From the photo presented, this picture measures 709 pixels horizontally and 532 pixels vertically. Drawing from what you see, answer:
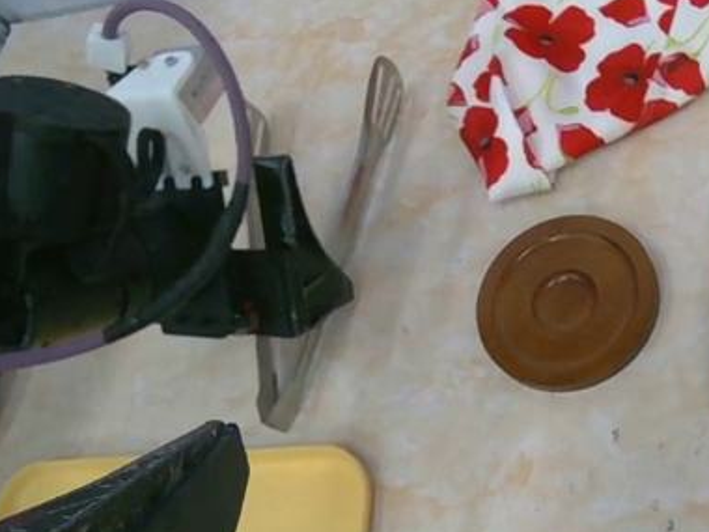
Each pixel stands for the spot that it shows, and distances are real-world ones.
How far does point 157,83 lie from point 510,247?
0.216 metres

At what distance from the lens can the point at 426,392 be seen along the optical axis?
49.1 centimetres

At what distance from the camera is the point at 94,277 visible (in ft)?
1.310

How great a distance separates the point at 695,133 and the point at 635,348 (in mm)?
147

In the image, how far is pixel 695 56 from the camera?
479mm

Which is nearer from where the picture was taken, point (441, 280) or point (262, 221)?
point (262, 221)

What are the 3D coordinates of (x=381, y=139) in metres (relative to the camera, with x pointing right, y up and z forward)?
(0.023, 0.092, 0.607)

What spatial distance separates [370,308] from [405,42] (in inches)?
8.96

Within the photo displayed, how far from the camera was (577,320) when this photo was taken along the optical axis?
453mm

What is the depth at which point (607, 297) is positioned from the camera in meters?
0.445

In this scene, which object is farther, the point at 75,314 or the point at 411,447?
the point at 411,447

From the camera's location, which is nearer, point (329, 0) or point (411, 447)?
point (411, 447)

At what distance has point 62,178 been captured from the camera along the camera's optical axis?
0.365 m

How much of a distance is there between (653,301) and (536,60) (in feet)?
0.606

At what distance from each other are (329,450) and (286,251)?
0.129 meters

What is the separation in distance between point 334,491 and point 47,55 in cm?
62.3

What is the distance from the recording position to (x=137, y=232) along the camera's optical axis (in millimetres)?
420

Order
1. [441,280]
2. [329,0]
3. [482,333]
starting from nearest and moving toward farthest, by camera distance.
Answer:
[482,333], [441,280], [329,0]

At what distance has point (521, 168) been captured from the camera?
1.630 ft

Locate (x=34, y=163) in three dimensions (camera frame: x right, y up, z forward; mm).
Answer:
(-126, 40, 358)

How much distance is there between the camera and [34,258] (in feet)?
1.242

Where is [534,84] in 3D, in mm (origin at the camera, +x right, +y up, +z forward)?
(117, 116, 516)

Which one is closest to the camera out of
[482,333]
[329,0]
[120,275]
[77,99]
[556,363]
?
[77,99]
